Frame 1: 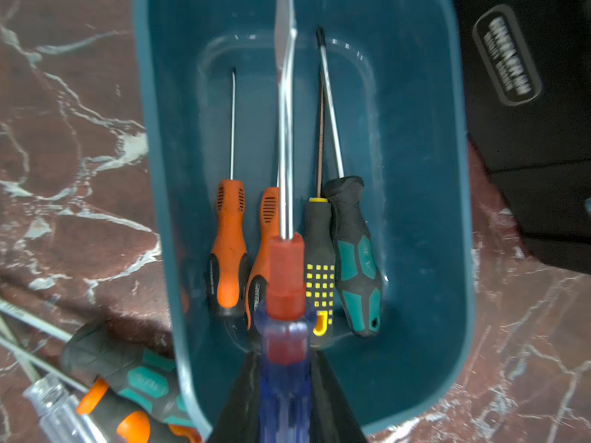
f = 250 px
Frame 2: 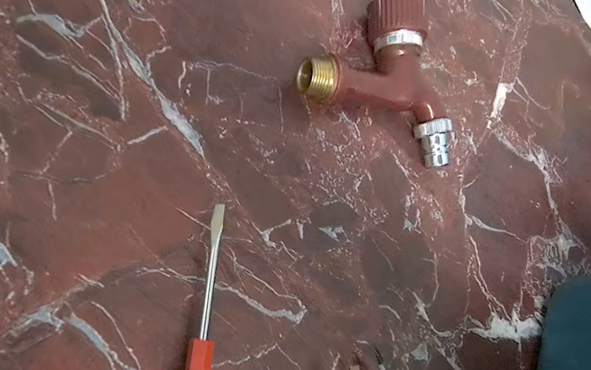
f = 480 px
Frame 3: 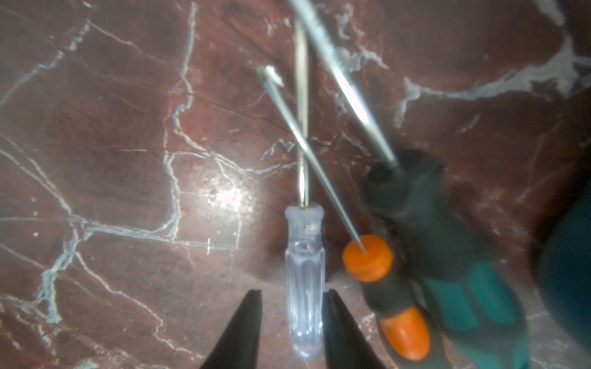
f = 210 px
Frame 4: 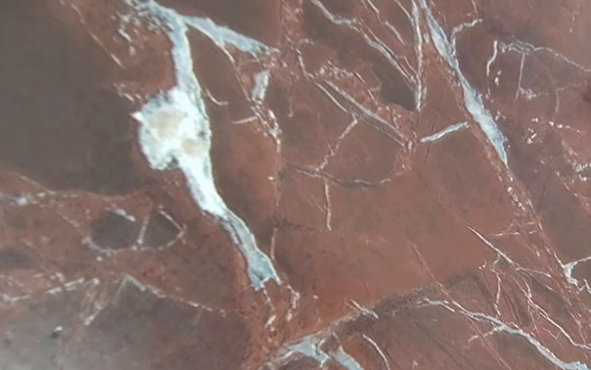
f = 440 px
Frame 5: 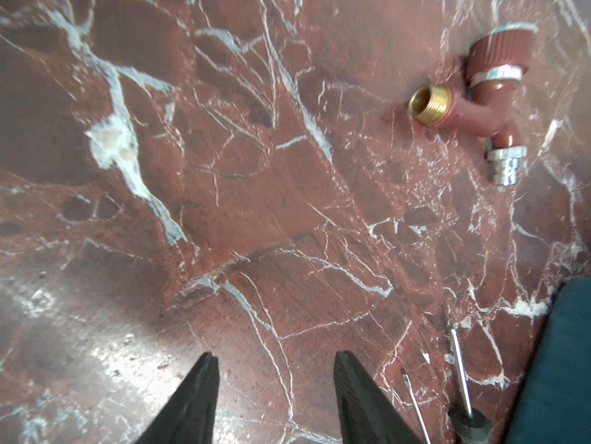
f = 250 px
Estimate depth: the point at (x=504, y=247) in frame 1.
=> The camera depth at the point at (x=504, y=247) in frame 1 is 24.7 centimetres.
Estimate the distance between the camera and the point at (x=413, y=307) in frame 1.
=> The distance between the camera and the point at (x=413, y=307) in frame 1 comes out to 20.0 centimetres.
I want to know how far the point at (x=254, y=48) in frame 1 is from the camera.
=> The camera is separated from the point at (x=254, y=48) in frame 1 by 16.7 centimetres.
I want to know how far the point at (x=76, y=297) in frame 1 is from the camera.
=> As far as I can tell, the point at (x=76, y=297) in frame 1 is 15.3 centimetres from the camera.
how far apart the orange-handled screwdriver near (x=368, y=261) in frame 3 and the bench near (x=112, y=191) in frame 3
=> A string stretched from the orange-handled screwdriver near (x=368, y=261) in frame 3 to the bench near (x=112, y=191) in frame 3 would measure 11.8 centimetres.
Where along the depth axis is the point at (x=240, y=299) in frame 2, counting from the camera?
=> Along the camera's viewing axis, the point at (x=240, y=299) in frame 2 is 24.5 centimetres out.
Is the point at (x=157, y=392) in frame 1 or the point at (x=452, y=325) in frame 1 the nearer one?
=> Between the point at (x=157, y=392) in frame 1 and the point at (x=452, y=325) in frame 1, the one that comes first in depth is the point at (x=157, y=392) in frame 1.
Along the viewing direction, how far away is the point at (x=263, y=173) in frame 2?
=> The z-distance from the camera to the point at (x=263, y=173) in frame 2 is 26.8 centimetres.
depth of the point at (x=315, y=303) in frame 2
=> Relative to the camera, the point at (x=315, y=303) in frame 2 sits at a depth of 26.8 centimetres.
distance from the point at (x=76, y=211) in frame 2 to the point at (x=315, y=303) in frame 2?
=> The Euclidean distance from the point at (x=76, y=211) in frame 2 to the point at (x=315, y=303) in frame 2 measures 13.5 centimetres.
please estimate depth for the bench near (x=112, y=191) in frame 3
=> The bench near (x=112, y=191) in frame 3 appears at a camera distance of 9.7 centimetres.
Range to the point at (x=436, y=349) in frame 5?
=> From where the picture was taken, the point at (x=436, y=349) in frame 5 is about 21.0 centimetres away.
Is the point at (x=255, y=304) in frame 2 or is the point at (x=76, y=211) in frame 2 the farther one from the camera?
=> Looking at the point at (x=255, y=304) in frame 2 and the point at (x=76, y=211) in frame 2, the one further back is the point at (x=255, y=304) in frame 2.
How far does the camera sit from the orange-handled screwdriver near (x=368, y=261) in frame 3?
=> As far as I can tell, the orange-handled screwdriver near (x=368, y=261) in frame 3 is 7.9 centimetres from the camera.
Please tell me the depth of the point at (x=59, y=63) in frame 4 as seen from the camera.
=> In camera coordinates, the point at (x=59, y=63) in frame 4 has a depth of 16.1 centimetres.
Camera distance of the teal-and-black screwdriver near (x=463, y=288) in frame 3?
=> Seen from the camera, the teal-and-black screwdriver near (x=463, y=288) in frame 3 lies at a depth of 6.9 centimetres.
